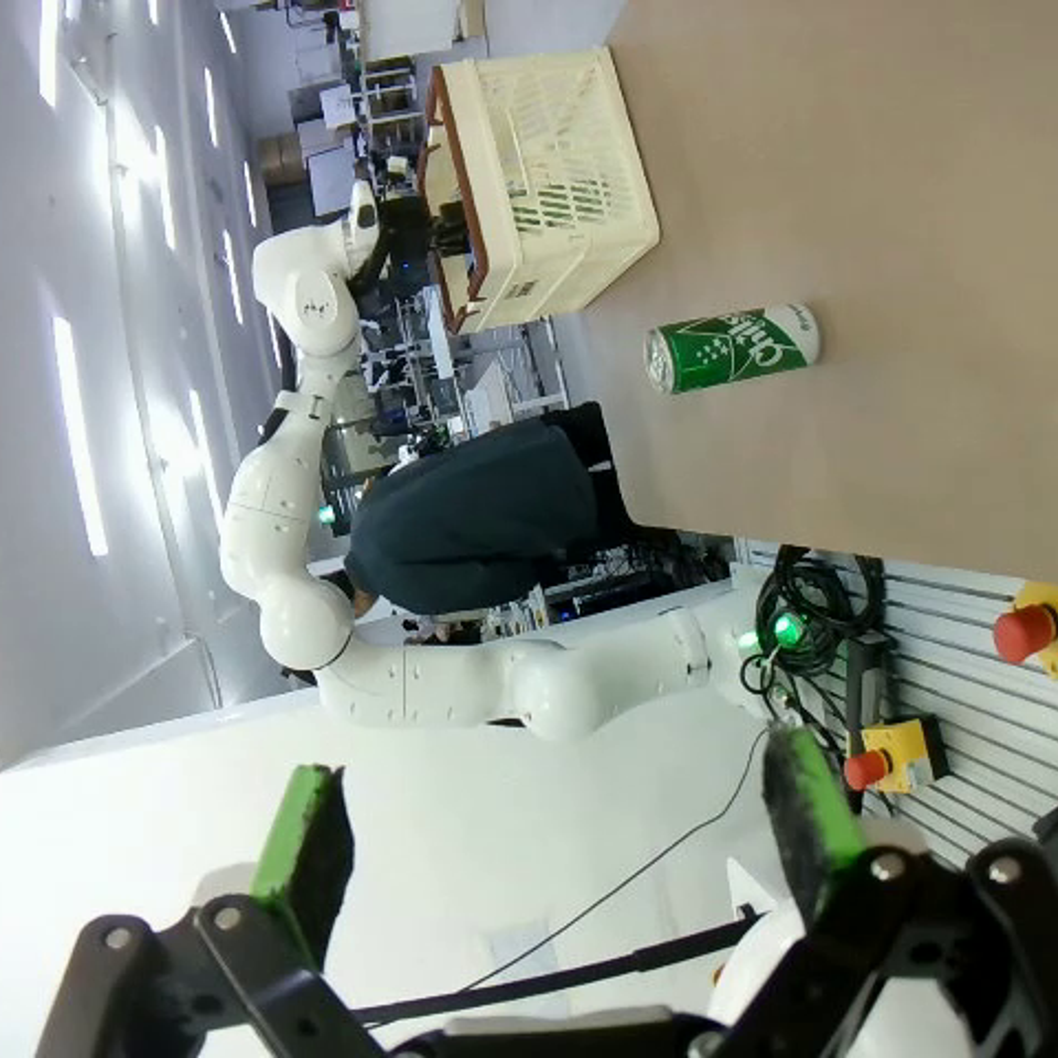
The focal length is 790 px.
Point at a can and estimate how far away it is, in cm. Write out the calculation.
Location: (695, 353)
Edge pixels: (726, 313), (738, 381)
Size in the image = sqrt((738 - 726)^2 + (381 - 313)^2) = 69 px
Real size ≈ 5.3 cm
Distance from the camera = focal length * real size / size in the image = 790 * 5.3 / 69 = 60.7 cm
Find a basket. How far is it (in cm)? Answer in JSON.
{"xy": [534, 192], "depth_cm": 78.4}
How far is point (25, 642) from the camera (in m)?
2.338
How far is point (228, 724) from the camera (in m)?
1.957
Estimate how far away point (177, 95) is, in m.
4.893
